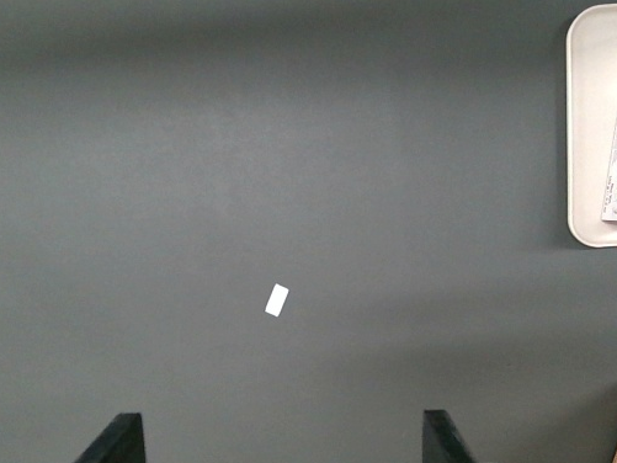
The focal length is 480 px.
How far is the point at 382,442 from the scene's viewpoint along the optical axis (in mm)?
574

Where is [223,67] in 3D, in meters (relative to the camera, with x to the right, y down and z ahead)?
(-0.095, -0.183, 0.547)

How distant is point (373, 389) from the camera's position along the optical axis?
1.866 ft

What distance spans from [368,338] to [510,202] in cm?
22.5

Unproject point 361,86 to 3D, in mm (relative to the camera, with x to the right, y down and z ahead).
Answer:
(59, -160, 541)

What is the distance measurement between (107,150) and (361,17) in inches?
12.71

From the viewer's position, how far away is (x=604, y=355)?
54.8 centimetres

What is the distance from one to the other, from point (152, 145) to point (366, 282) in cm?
29.3

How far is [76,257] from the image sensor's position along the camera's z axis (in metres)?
0.570

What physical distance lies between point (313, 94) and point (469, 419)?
1.414 ft

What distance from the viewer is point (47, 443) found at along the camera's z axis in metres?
0.594

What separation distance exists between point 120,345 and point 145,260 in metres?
0.111

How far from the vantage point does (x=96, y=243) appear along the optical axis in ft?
1.863

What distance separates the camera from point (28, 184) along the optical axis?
1.855 feet

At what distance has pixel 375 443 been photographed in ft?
1.885

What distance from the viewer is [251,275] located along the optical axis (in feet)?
1.845

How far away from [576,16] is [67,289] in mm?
653

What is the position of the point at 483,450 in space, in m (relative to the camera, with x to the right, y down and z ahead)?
(0.220, 0.275, 0.580)
